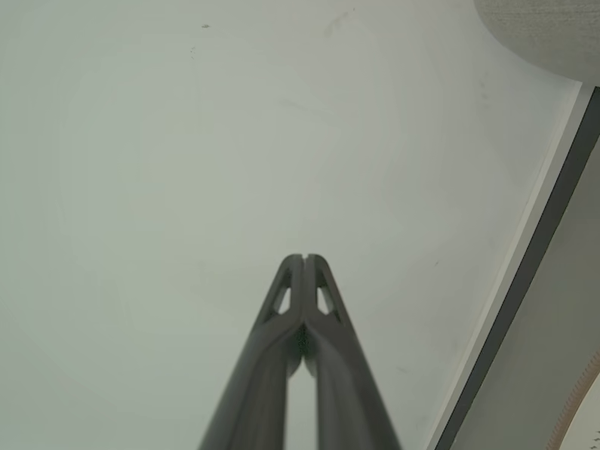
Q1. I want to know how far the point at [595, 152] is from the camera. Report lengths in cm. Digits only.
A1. 57.0

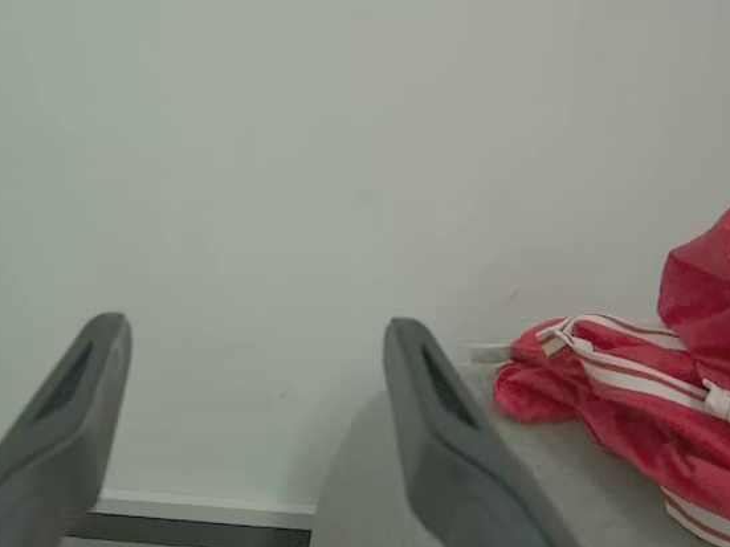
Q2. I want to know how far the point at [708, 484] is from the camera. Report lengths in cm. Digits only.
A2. 31.9

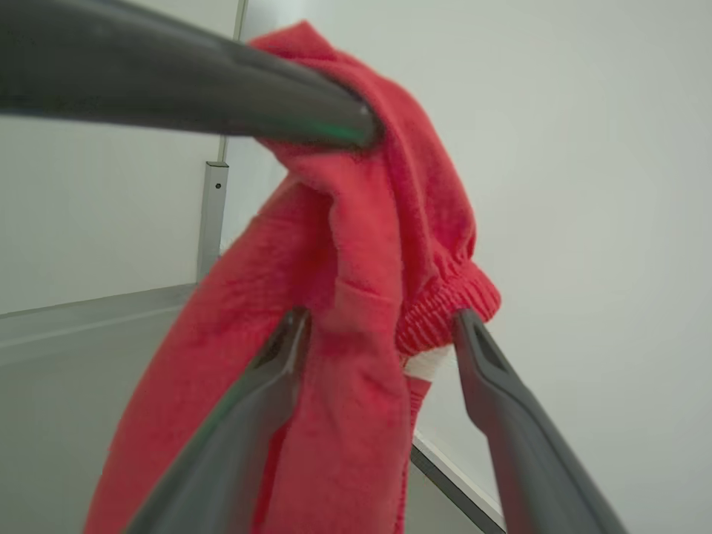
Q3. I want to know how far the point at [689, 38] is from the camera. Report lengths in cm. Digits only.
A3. 35.8

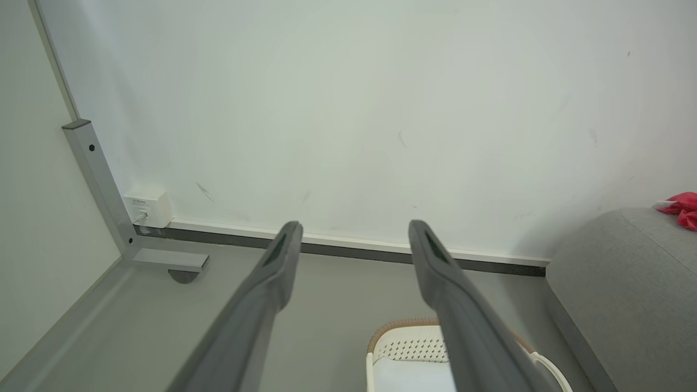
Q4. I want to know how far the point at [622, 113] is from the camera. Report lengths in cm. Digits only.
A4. 54.7

